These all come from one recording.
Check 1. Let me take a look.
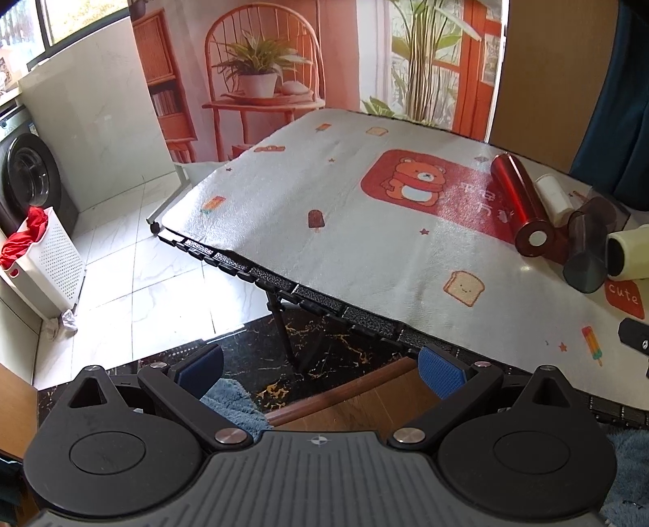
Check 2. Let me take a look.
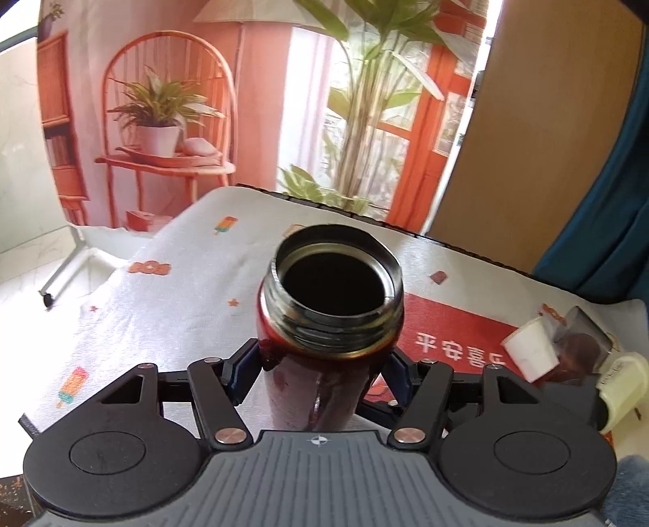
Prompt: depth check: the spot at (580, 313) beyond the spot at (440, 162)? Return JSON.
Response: {"value": false}

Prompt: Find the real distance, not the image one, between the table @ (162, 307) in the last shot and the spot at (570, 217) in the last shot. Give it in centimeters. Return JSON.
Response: {"value_cm": 65.1}

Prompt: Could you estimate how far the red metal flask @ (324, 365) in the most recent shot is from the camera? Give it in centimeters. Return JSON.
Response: {"value_cm": 10.1}

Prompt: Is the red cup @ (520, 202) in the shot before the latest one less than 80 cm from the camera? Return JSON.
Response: {"value": true}

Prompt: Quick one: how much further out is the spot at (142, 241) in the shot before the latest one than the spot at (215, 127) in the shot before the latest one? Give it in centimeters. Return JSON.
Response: {"value_cm": 17.3}

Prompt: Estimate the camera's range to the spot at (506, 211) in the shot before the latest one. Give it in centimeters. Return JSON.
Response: {"value_cm": 36.2}

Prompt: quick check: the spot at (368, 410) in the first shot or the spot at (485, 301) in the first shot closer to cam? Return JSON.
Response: {"value": "spot at (485, 301) in the first shot"}

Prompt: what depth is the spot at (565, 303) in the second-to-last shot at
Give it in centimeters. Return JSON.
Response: {"value_cm": 28.0}

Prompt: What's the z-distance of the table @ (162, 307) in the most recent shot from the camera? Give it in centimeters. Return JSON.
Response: {"value_cm": 31.2}

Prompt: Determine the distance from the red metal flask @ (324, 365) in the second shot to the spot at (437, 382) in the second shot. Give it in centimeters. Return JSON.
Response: {"value_cm": 3.8}

